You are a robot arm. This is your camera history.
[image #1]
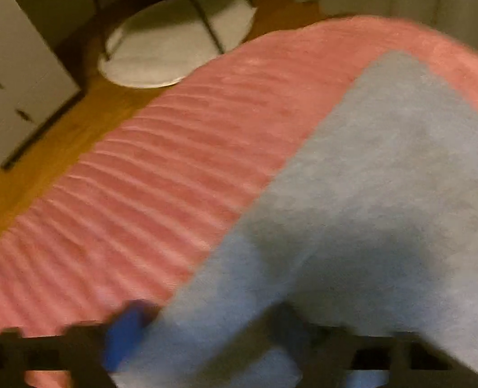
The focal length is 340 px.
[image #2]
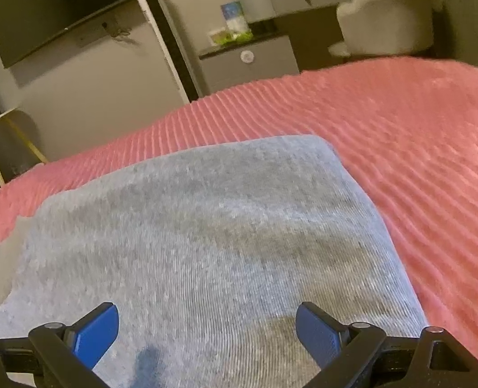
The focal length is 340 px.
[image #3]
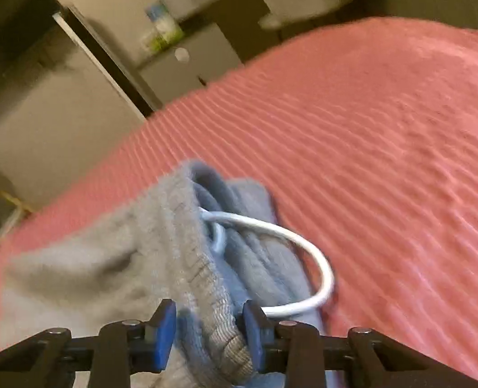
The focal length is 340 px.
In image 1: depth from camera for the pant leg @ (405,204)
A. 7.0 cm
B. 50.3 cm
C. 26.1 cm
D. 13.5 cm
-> D. 13.5 cm
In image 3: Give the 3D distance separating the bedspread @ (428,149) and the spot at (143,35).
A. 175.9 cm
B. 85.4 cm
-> A. 175.9 cm
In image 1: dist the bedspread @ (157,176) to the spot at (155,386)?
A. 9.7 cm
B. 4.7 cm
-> A. 9.7 cm
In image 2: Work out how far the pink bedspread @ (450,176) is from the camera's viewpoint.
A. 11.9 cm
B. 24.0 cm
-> B. 24.0 cm
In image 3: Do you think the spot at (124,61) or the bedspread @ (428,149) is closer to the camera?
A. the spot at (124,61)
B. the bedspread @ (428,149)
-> B. the bedspread @ (428,149)
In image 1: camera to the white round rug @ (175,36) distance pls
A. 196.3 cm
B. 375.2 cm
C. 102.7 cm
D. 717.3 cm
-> C. 102.7 cm
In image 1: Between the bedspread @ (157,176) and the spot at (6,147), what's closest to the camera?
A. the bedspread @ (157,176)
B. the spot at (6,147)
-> A. the bedspread @ (157,176)
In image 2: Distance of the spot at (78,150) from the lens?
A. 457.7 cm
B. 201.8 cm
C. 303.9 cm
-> B. 201.8 cm
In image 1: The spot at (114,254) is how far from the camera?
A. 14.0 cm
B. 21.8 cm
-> A. 14.0 cm
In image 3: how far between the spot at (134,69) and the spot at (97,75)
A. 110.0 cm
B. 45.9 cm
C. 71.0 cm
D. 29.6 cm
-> D. 29.6 cm
